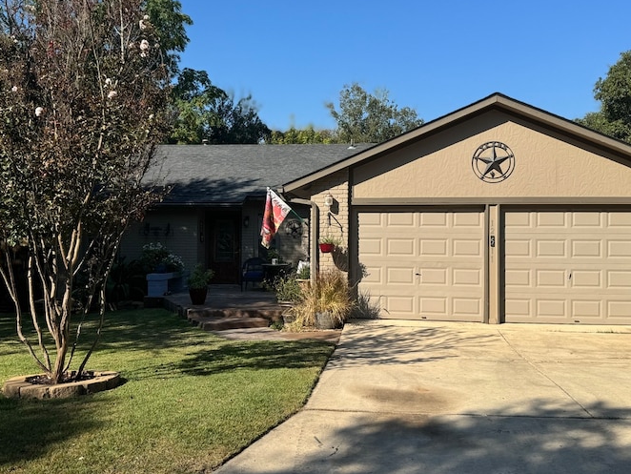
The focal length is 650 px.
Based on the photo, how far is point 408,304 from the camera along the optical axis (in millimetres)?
12675

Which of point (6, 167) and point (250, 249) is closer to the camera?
point (6, 167)

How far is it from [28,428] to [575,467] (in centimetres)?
457

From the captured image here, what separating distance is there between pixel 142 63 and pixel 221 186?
36.1ft

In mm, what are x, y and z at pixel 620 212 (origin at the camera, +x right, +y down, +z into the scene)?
(5642, -461, 12095)

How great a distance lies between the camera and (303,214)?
1753cm

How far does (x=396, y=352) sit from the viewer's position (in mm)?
9571

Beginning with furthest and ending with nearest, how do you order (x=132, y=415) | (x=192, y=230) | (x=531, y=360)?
(x=192, y=230)
(x=531, y=360)
(x=132, y=415)

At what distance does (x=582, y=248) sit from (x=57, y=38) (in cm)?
958

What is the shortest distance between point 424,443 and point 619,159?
8.70 meters

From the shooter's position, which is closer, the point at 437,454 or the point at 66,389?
the point at 437,454

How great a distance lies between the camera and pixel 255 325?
1214cm

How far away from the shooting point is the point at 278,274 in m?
17.0

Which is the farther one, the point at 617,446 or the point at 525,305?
the point at 525,305

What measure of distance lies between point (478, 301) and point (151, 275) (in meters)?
7.73

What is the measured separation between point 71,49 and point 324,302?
623 centimetres

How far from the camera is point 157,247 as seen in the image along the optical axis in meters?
17.9

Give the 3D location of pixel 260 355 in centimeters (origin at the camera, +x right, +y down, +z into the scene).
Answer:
(-78, 168, 924)

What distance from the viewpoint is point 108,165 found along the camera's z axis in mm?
6796

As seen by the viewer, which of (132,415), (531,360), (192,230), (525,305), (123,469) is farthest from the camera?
(192,230)

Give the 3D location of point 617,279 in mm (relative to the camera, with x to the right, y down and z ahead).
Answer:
(5574, 791, 12070)

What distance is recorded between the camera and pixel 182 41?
27.5m

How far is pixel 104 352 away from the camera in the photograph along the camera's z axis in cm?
957
